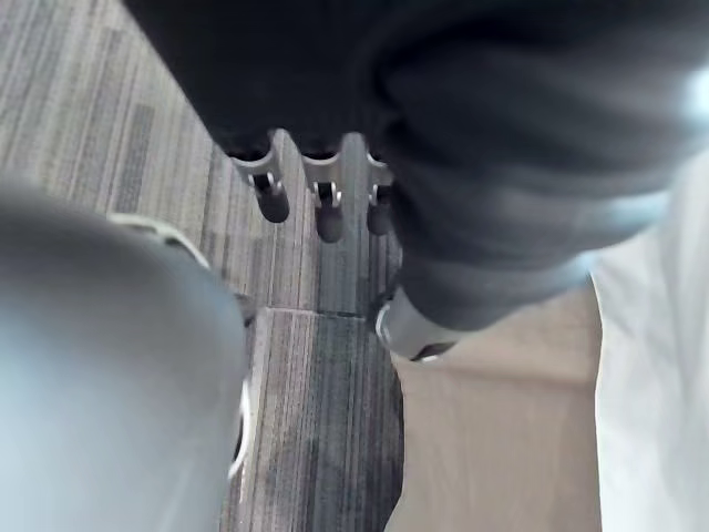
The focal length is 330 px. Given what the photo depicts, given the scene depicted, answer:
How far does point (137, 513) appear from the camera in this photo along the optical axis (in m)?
0.069

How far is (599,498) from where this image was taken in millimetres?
209

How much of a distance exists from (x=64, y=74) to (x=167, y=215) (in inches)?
10.62

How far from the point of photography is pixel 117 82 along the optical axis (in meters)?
0.540

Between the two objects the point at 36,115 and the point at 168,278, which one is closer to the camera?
the point at 168,278

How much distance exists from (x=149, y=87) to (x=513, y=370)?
0.686 m

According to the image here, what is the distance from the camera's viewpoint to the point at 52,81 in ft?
1.654

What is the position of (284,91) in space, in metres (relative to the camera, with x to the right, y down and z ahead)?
(-0.016, -0.037, 0.066)

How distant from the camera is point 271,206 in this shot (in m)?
0.172

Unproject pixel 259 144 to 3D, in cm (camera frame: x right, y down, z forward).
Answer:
(-3.6, -4.6, 11.5)

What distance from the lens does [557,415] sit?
0.789 ft

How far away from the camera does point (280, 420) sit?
0.534 meters

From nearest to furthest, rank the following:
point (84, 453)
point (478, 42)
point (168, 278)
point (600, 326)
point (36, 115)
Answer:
point (478, 42) → point (84, 453) → point (168, 278) → point (600, 326) → point (36, 115)

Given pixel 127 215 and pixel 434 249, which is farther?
pixel 127 215

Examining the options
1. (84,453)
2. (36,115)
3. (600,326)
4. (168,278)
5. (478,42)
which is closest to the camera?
(478,42)

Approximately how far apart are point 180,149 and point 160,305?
0.534 m

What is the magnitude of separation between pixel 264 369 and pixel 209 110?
51.4 cm

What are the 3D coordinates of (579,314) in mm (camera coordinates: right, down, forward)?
(152, 26, 233)

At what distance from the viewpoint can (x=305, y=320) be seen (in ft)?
1.895

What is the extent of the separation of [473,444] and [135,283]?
1.006ft

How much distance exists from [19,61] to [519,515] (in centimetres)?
85.6

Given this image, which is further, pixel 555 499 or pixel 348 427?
pixel 348 427

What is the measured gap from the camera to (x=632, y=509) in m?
0.192
